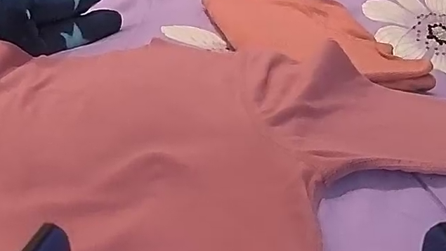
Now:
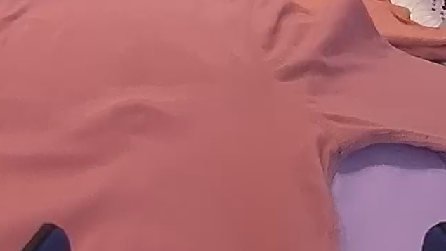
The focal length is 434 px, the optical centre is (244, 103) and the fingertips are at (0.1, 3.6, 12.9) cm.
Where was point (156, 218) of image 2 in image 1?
[173, 249]
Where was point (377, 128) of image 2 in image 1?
[355, 158]
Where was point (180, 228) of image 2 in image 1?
out of view
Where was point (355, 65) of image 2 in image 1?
[337, 106]
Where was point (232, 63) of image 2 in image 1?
[230, 116]
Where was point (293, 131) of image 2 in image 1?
[283, 169]
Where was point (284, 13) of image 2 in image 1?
[273, 66]
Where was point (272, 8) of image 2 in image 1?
[261, 63]
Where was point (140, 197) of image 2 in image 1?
[159, 233]
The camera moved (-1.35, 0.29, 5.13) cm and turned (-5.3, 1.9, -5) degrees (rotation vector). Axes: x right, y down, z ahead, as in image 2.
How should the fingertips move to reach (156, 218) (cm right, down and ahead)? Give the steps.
Same point in image 1: (173, 249)
Lens distortion: too large to triangulate
Depth ≈ 19.5 cm
Right of the camera ≈ -4.1 cm
Down from the camera ≈ 5.4 cm
Offset = (right, down, depth) − fingertips = (-4.1, 5.4, 19.5) − (0.1, 3.6, 12.9) = (-4.2, 1.8, 6.6) cm
If I closed now, would that point be between the fingertips? no
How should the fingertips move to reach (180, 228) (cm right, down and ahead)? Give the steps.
Same point in image 1: out of view, so can't triangulate
Depth ≈ 19.2 cm
Right of the camera ≈ -2.9 cm
Down from the camera ≈ 5.7 cm
Offset = (right, down, depth) − fingertips = (-2.9, 5.7, 19.2) − (0.1, 3.6, 12.9) = (-3.0, 2.1, 6.3) cm
If I closed now, would that point be between the fingertips? no
